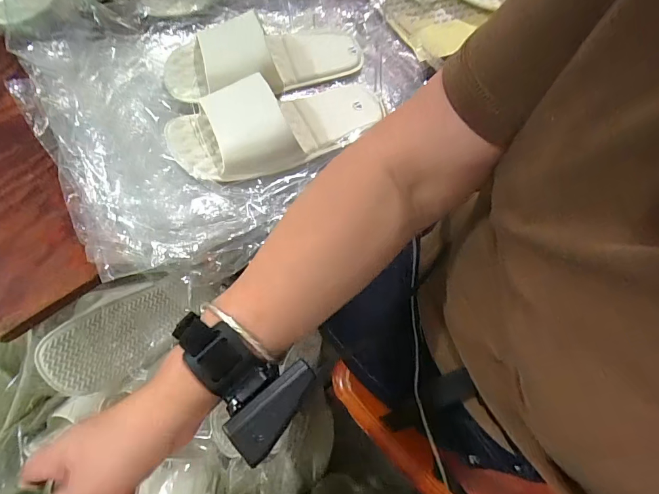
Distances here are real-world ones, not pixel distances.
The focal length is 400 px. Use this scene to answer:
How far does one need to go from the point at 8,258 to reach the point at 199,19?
33.9cm

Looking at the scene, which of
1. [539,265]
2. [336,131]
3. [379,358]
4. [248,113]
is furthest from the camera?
[379,358]

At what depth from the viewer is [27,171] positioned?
0.360 m

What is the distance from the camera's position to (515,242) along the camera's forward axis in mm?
249

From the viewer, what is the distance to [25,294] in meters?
0.309

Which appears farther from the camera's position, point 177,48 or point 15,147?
point 177,48

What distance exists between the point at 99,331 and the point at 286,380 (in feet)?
1.212

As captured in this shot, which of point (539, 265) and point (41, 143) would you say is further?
point (41, 143)

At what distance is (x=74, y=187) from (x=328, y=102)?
0.273 m

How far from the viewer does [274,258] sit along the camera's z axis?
0.845ft

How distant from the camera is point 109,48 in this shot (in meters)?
0.390

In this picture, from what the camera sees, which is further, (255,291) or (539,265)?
(255,291)

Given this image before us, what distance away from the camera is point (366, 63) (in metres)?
0.484

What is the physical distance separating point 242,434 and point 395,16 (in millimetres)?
543

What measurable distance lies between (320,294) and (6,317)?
0.257 meters

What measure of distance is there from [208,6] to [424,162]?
355 mm

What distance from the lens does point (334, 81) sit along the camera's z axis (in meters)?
0.461

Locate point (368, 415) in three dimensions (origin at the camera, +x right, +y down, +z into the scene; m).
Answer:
(0.049, 0.222, 0.530)

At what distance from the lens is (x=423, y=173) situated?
0.268m

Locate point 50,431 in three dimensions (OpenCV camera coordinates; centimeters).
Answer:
(-38.2, 25.3, 50.6)

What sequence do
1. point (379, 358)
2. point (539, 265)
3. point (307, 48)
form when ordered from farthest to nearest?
point (379, 358), point (307, 48), point (539, 265)

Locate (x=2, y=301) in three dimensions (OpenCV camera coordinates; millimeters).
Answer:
(-270, 45, 302)

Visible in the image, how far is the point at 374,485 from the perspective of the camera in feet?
2.136
